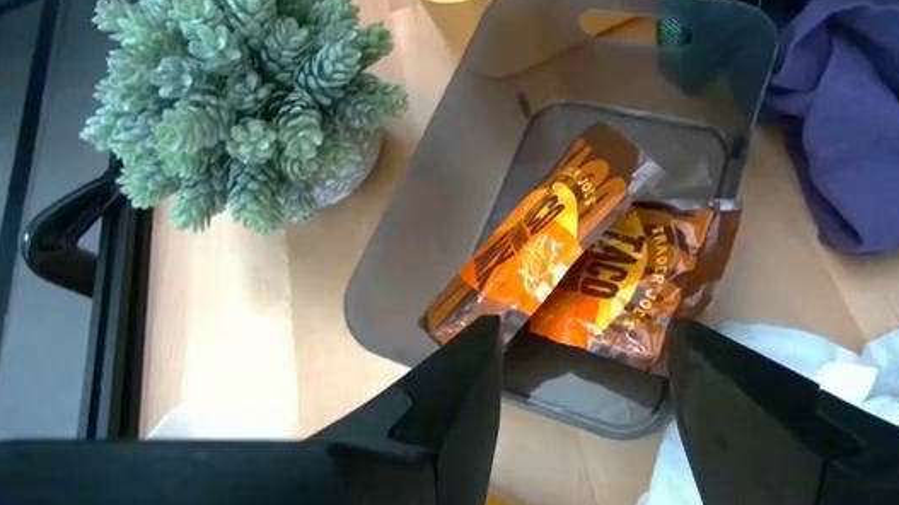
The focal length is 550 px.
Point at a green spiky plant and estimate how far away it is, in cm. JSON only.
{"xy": [244, 108], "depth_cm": 24.8}
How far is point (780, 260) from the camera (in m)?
0.28
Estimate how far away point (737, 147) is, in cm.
29.4
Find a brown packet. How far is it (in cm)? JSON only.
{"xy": [642, 278], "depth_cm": 23.2}
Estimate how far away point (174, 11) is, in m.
0.24
